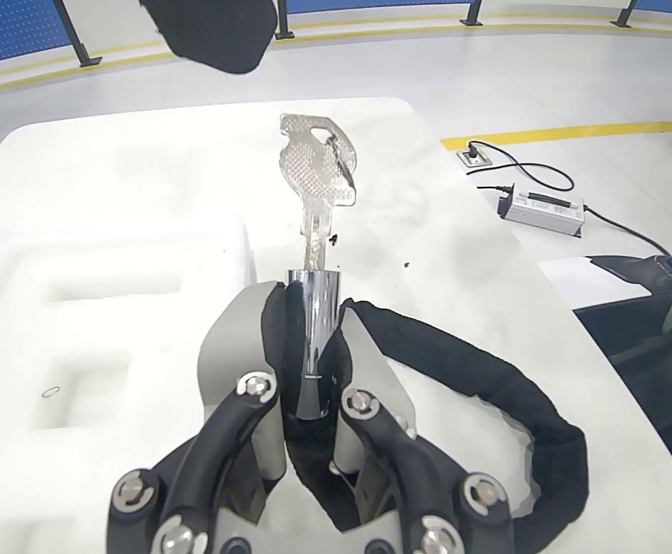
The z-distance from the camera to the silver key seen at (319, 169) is 122mm.
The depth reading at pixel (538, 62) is 2480mm.
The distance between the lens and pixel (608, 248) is 1249mm.
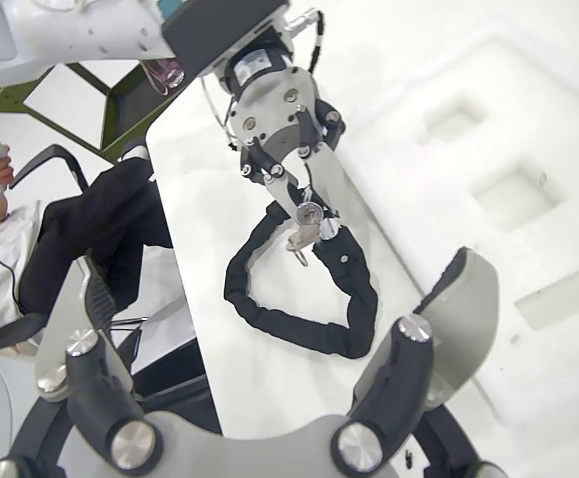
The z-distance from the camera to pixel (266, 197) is 410mm.
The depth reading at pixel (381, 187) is 302mm.
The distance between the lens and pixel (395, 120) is 318mm.
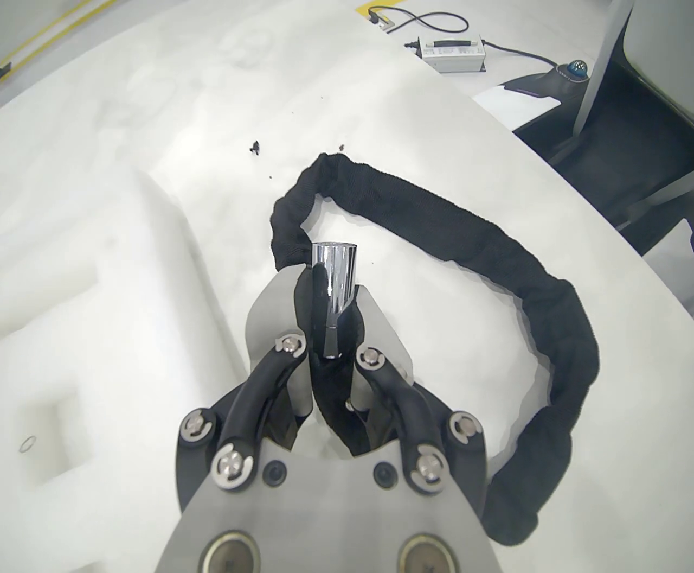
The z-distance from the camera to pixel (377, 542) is 48mm.
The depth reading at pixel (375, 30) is 260mm.
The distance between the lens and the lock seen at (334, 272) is 111mm.
